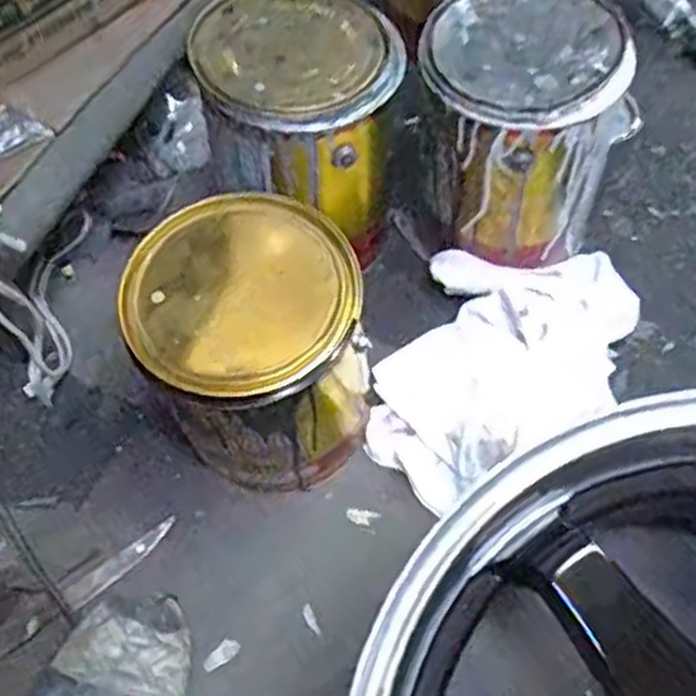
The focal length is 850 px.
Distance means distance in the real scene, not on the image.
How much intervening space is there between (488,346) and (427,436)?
9.5cm

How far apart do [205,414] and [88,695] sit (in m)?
0.219

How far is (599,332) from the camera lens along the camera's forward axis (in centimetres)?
71.9

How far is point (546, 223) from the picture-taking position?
0.714 metres

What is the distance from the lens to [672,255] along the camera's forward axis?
0.806 meters

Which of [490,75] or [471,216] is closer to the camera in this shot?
[490,75]

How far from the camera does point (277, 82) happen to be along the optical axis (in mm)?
648

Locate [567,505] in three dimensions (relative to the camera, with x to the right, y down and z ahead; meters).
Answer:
(0.137, 0.098, 0.526)

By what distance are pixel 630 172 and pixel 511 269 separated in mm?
186

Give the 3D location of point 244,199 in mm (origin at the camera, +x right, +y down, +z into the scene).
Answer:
(-74, -105, 606)

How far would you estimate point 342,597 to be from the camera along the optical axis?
686 millimetres

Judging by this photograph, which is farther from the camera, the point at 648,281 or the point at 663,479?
the point at 648,281

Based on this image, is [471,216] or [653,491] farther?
[471,216]

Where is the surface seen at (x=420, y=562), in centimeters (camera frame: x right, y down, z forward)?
(4.0, 12.0, 47.4)

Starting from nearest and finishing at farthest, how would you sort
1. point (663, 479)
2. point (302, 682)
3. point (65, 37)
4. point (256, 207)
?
point (663, 479)
point (256, 207)
point (302, 682)
point (65, 37)

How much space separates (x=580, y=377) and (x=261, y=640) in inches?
13.32

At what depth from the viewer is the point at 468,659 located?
62.9 centimetres

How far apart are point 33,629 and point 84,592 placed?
46 mm

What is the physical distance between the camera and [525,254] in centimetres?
74.4

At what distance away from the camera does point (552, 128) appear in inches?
24.81

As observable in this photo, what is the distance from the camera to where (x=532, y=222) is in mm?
710

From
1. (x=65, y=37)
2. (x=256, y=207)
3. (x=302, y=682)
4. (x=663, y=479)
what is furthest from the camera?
(x=65, y=37)

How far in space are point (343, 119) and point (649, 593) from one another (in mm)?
415
